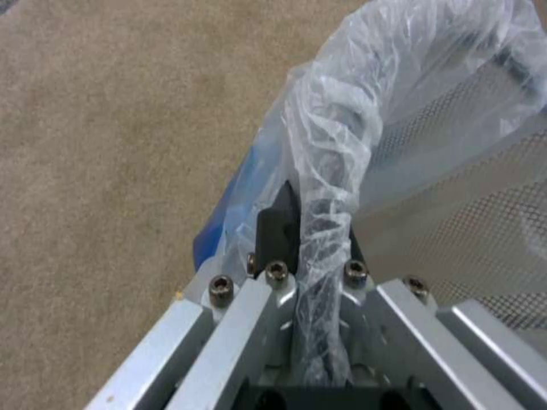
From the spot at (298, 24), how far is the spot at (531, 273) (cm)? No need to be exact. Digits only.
47
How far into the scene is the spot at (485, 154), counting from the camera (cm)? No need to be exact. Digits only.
19
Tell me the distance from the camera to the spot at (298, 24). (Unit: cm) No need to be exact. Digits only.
53
